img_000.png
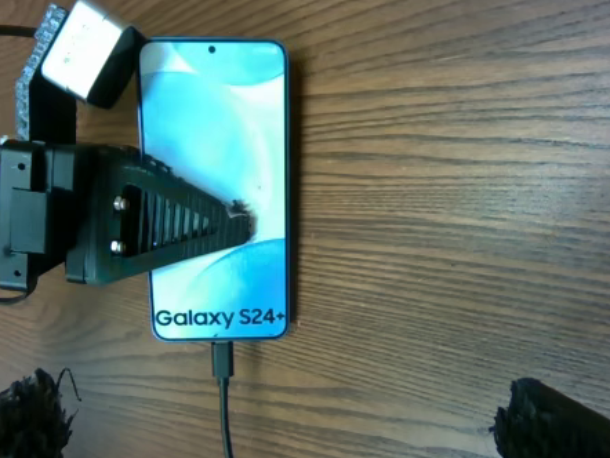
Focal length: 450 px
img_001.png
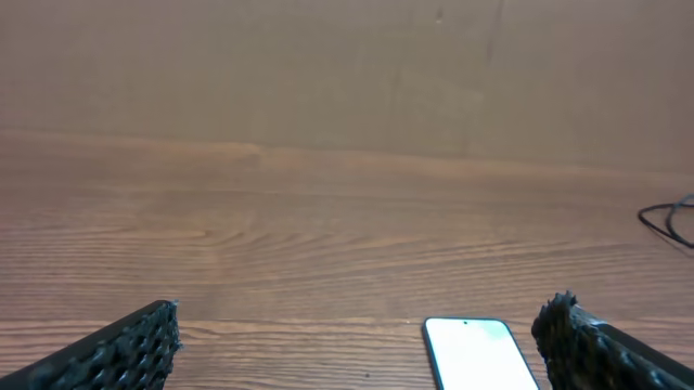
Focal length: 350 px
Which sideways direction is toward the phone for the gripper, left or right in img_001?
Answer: right
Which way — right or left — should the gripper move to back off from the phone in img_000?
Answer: right
